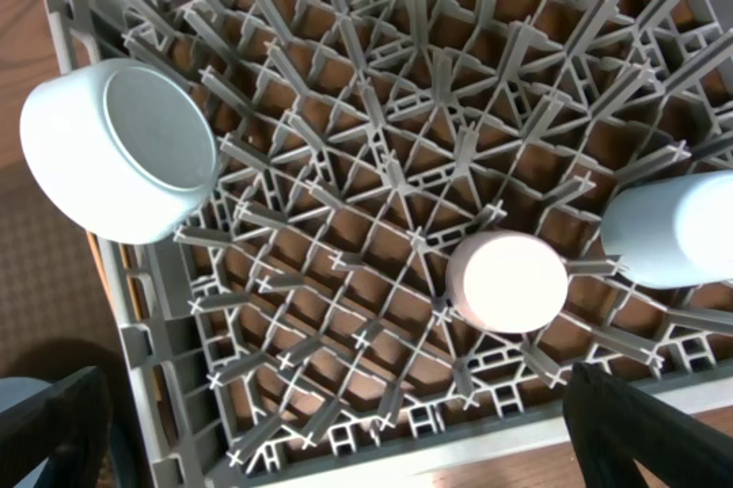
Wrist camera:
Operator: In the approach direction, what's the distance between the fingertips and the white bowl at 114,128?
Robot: 6.7 in
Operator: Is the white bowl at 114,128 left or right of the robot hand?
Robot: Left
